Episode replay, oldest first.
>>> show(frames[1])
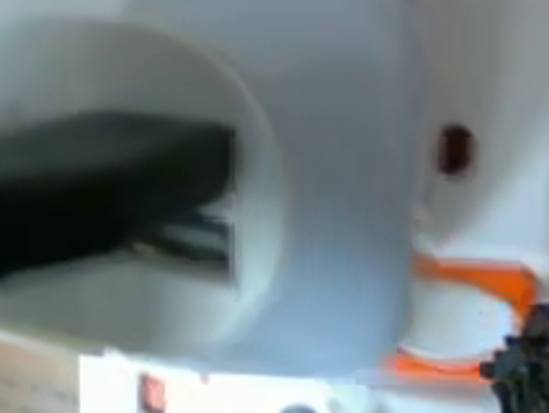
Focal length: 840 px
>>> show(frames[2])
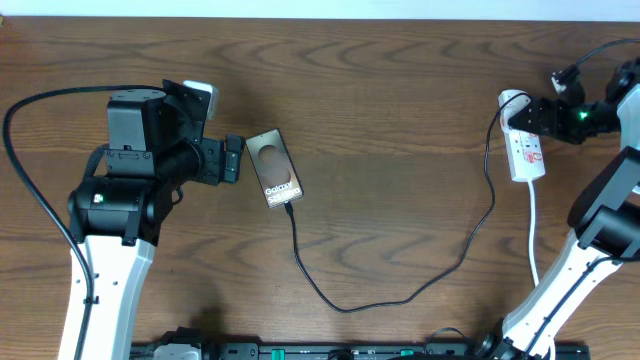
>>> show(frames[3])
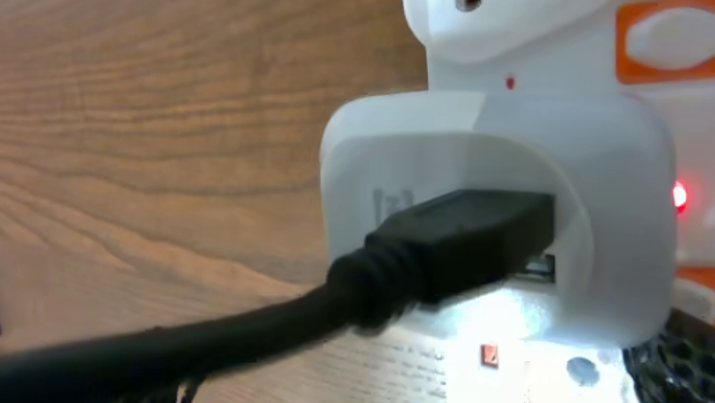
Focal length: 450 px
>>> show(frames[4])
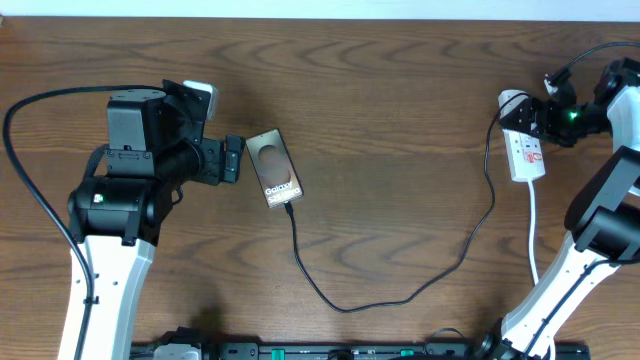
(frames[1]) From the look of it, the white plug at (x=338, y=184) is 8.5 cm from the camera.
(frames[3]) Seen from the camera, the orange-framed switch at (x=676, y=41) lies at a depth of 8.2 cm.
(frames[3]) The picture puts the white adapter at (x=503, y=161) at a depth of 7.0 cm.
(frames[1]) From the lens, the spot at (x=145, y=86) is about 8.3 cm away.
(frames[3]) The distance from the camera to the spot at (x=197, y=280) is 23.0 cm.
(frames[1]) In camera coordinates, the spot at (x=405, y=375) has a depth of 12.2 cm.
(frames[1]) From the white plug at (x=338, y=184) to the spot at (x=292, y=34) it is 1.5 cm.
